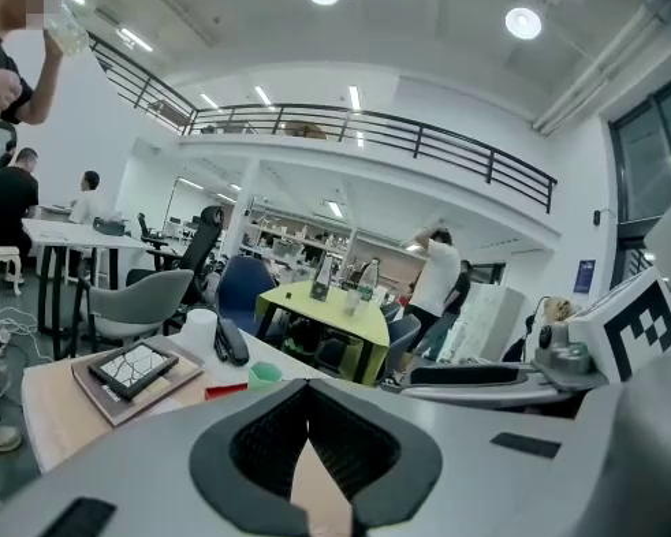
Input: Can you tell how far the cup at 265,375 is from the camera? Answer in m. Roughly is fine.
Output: Around 0.36 m.
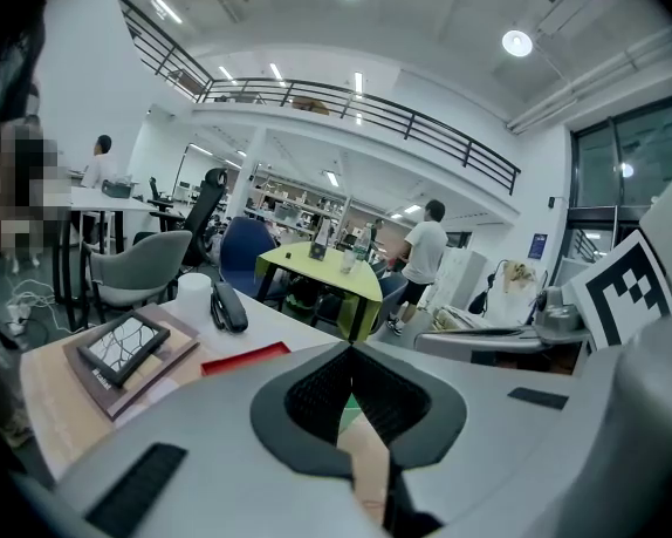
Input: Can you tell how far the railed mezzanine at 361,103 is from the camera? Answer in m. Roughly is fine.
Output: Around 2.55 m.
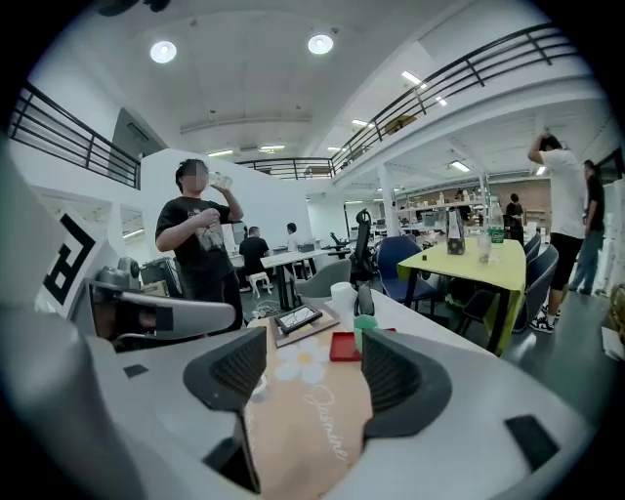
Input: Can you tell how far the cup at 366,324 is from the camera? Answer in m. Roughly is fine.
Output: Around 0.35 m.
